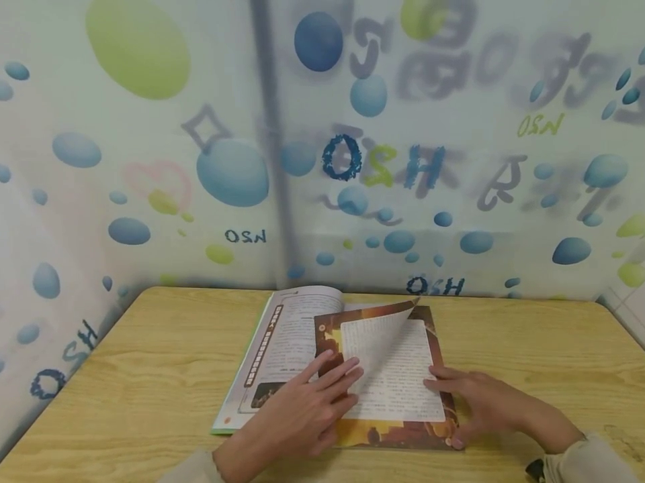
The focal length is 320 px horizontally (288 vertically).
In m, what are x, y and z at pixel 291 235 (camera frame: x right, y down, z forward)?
(-0.059, -0.013, 0.623)

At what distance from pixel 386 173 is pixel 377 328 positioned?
280mm

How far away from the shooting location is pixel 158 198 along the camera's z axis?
1.933 feet

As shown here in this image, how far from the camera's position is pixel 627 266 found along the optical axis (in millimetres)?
580

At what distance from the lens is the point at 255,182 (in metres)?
0.55

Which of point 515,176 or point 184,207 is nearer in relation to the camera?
point 515,176

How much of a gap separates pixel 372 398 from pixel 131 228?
54.2 centimetres

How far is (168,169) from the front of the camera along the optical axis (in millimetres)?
547

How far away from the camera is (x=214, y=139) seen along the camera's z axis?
0.51m

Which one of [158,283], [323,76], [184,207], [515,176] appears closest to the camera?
[323,76]

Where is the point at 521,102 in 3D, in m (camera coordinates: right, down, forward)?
(0.279, -0.217, 0.424)

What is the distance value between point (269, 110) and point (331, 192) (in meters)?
0.18

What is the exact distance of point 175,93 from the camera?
1.543 ft

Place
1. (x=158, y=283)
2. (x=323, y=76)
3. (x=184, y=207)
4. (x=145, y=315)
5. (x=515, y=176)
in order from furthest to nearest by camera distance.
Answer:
1. (x=158, y=283)
2. (x=145, y=315)
3. (x=184, y=207)
4. (x=515, y=176)
5. (x=323, y=76)

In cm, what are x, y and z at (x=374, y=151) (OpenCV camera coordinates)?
(8.4, -16.0, 50.6)

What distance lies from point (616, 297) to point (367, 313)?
546 mm

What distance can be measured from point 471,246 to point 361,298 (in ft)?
0.83

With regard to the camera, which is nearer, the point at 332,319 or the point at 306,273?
the point at 332,319

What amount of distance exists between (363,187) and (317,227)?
0.411 ft

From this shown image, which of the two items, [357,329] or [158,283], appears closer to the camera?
[357,329]

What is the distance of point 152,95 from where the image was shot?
475 mm

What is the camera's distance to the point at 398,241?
60.3cm

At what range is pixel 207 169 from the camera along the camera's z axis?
1.770 feet
